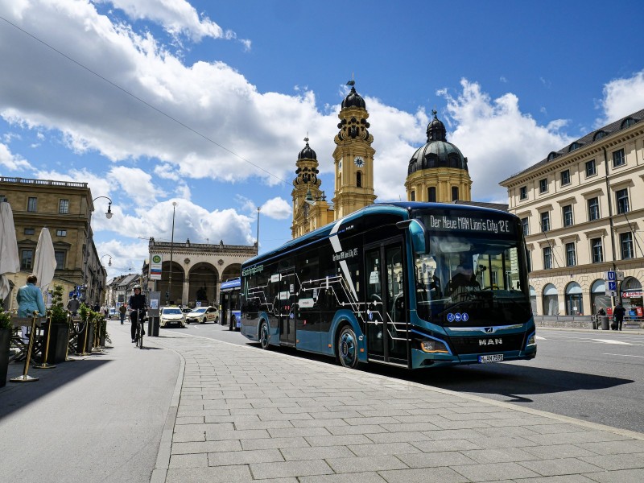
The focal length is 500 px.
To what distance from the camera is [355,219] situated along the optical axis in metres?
10.4

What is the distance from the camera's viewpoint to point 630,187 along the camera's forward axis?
37.1m

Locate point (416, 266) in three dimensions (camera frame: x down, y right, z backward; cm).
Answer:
(41, 159, -841)

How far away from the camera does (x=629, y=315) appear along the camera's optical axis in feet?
112

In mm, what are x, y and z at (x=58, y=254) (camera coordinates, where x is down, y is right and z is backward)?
(1707, -33879, -64312)

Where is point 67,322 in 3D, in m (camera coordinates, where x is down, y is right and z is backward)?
(1.80, -5.66, -11.12)

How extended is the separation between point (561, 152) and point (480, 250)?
41.8 metres

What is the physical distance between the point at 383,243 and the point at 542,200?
41651 millimetres

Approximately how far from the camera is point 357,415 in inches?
221

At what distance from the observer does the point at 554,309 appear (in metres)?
44.1

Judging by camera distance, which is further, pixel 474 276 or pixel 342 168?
pixel 342 168

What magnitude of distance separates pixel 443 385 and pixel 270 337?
7.45 metres

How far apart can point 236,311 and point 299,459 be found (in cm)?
2688

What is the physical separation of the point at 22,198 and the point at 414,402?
71.1m

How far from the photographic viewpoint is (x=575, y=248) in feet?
139

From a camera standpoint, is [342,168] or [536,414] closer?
[536,414]

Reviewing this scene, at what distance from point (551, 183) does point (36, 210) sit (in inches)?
2408

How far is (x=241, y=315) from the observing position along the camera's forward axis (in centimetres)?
1875

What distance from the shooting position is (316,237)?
12.4m

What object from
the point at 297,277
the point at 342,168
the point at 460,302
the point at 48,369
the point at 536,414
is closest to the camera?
the point at 536,414

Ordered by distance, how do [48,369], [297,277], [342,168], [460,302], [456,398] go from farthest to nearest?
[342,168] → [297,277] → [48,369] → [460,302] → [456,398]

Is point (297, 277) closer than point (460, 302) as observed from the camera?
No

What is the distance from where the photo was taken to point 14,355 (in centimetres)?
961
